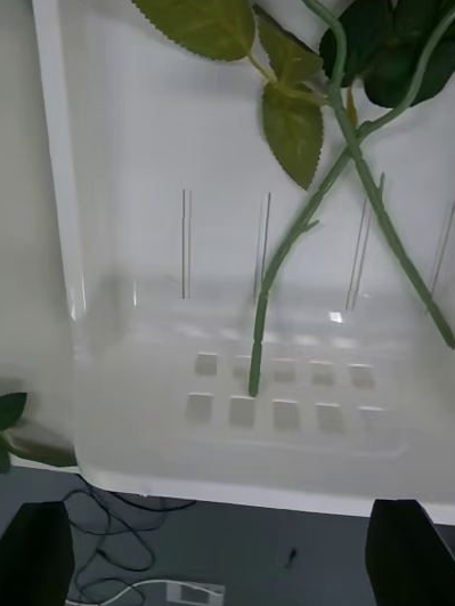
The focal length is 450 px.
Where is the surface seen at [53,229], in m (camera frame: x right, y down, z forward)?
(-0.115, -0.048, 0.289)

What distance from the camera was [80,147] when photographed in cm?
23.7

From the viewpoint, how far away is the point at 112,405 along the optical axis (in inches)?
10.19

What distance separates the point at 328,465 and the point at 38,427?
25.0 cm

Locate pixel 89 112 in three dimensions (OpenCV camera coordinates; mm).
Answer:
(-76, -106, 242)

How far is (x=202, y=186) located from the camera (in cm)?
26.2

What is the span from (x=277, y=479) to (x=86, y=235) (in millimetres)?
169

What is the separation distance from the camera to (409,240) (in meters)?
0.27

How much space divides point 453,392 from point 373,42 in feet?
0.65

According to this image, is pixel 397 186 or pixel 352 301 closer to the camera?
pixel 397 186

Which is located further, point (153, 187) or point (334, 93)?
point (153, 187)

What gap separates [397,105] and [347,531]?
1535mm

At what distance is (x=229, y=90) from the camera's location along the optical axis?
0.782 ft

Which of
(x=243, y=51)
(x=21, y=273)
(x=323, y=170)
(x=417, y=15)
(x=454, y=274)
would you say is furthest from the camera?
(x=21, y=273)

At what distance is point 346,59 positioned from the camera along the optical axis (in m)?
0.22

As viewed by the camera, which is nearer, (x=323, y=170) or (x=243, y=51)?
(x=243, y=51)

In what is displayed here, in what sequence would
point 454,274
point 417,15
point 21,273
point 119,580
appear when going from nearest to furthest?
point 417,15, point 454,274, point 21,273, point 119,580

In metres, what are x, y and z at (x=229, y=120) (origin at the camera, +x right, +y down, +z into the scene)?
(0.001, -0.101, 0.245)

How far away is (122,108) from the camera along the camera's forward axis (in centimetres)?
24.6

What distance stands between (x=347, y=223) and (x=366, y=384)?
10.0cm

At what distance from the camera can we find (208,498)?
0.737 ft

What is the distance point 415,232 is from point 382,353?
0.08m

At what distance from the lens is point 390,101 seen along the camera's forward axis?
0.23 m
